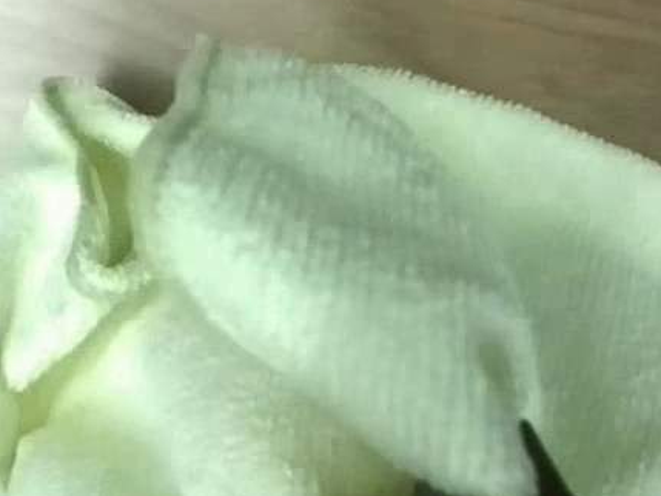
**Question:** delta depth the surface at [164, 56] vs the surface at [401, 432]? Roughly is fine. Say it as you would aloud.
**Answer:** Twenty centimetres.

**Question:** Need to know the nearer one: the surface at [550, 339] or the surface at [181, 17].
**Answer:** The surface at [550, 339].

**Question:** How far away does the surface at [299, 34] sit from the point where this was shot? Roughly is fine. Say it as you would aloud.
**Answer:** Thirty-four centimetres.

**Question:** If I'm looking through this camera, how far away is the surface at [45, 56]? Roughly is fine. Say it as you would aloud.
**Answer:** Thirty-five centimetres.

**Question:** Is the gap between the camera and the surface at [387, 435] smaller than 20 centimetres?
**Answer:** Yes.

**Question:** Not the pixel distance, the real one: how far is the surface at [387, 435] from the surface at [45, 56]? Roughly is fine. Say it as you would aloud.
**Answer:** Twenty-three centimetres.

